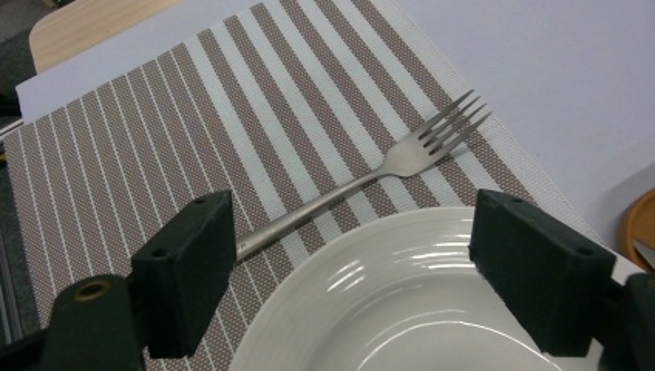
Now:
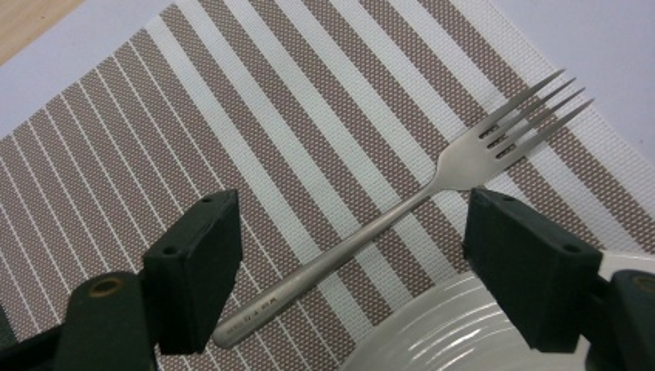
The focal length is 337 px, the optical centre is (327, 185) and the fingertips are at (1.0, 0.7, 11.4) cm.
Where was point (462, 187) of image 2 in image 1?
[403, 175]
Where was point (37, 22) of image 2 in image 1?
[102, 34]
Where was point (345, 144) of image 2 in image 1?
[320, 139]
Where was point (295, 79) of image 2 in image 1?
[291, 92]
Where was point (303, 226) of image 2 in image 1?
[277, 193]
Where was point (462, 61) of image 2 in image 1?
[409, 82]
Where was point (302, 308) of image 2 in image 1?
[265, 257]
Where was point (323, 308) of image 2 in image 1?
[282, 258]
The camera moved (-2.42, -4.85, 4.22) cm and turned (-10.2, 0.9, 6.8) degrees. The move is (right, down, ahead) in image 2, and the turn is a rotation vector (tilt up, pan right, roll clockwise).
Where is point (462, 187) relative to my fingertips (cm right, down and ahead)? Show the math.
Match in image 1: (403, 175)
Lens distortion: small
Corrected for the turn = (403, 175) rotated by (10.2, -0.9, -6.8) degrees = (394, 105)
Disparity in y = 105 - 187 = -82 px
Pixels from centre = 105 - 185 = -80 px
Depth = (focal length * move down - pixels from centre * move ahead) / disparity = (337 * (-4.85) - (-80) * 4.22) / (-82) = (-1634.45 - (-337.6)) / (-82) = -1296.85 / (-82) = 15.8 cm
Right of the camera = (x - centre x) * depth / focal length = (462 - 327) * 15.8 / 337 = 6.3 cm
Down from the camera = (y - centre y) * depth / focal length = (187 - 185) * 15.8 / 337 = 0.1 cm
Offset = (right, down, depth) - fingertips = (6.3, 0.1, 15.8) - (1.0, 0.7, 11.4) = (5.3, -0.6, 4.4) cm
Between the fingers? no
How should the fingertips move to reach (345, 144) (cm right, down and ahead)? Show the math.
Match in image 1: (320, 139)
Lens distortion: small
Corrected for the turn = (320, 139) rotated by (10.2, -0.9, -6.8) degrees = (305, 77)
Disparity in y = 77 - 144 = -67 px
Pixels from centre = 77 - 185 = -108 px
Depth = (focal length * move down - pixels from centre * move ahead) / disparity = (337 * (-4.85) - (-108) * 4.22) / (-67) = (-1634.45 - (-455.76)) / (-67) = -1178.69 / (-67) = 17.6 cm
Right of the camera = (x - centre x) * depth / focal length = (345 - 327) * 17.6 / 337 = 0.9 cm
Down from the camera = (y - centre y) * depth / focal length = (144 - 185) * 17.6 / 337 = -2.1 cm
Offset = (right, down, depth) - fingertips = (0.9, -2.1, 17.6) - (1.0, 0.7, 11.4) = (-0.1, -2.8, 6.2) cm
Between the fingers? no
